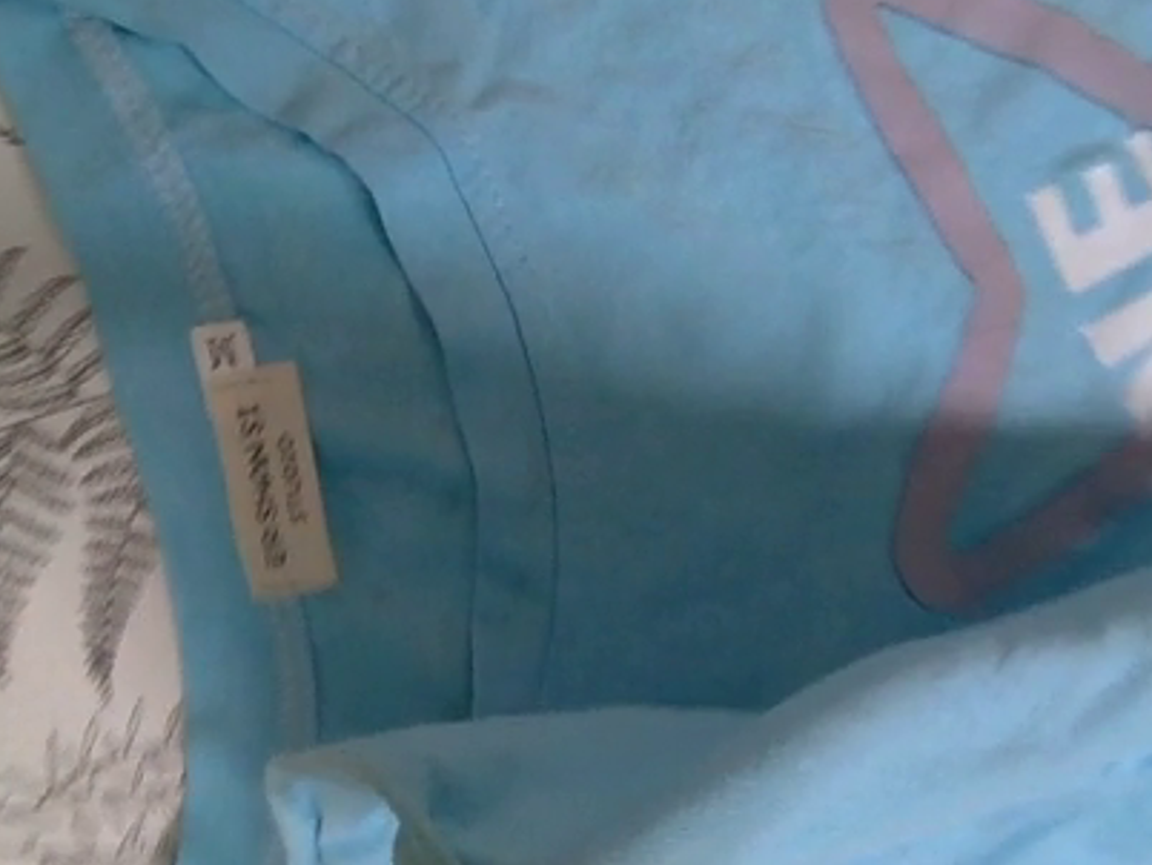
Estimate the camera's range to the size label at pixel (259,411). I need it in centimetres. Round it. Roughly 20 centimetres.
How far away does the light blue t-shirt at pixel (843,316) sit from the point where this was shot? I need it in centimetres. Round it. The camera is 22 centimetres from the light blue t-shirt at pixel (843,316).
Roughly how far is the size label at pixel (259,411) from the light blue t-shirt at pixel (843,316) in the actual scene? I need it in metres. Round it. About 0.12 metres, straight-line.
